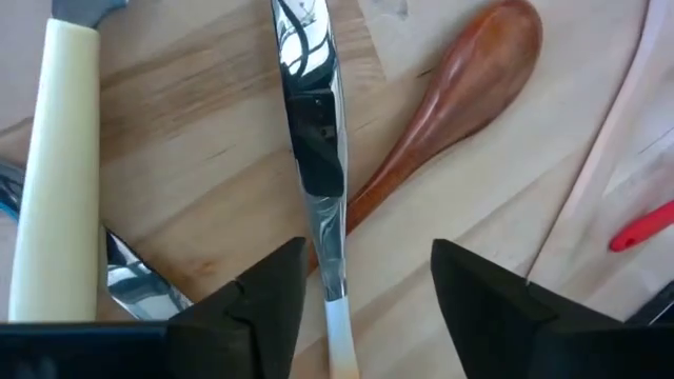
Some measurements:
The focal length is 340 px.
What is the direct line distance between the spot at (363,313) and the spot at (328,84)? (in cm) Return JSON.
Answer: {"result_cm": 11.1}
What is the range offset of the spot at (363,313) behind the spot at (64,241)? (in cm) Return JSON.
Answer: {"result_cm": 8.1}
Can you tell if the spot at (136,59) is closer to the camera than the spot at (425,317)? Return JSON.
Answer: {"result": true}
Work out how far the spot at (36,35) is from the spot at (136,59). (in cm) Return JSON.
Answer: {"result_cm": 2.2}
